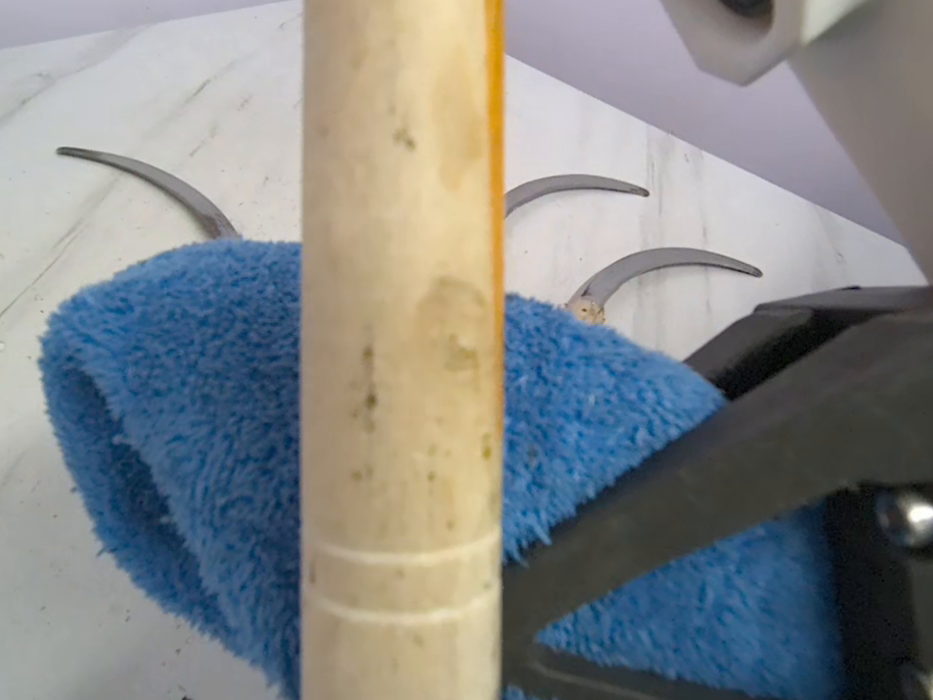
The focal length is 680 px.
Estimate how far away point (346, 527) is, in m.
0.067
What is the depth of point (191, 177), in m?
0.418
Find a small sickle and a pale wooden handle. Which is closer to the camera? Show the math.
Small sickle: pixel (668, 257), depth ≈ 44.5 cm
Pale wooden handle: pixel (401, 373), depth ≈ 6.5 cm
Comparison: 6.5 < 44.5
Closer to the camera: pale wooden handle
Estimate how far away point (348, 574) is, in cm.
6.7
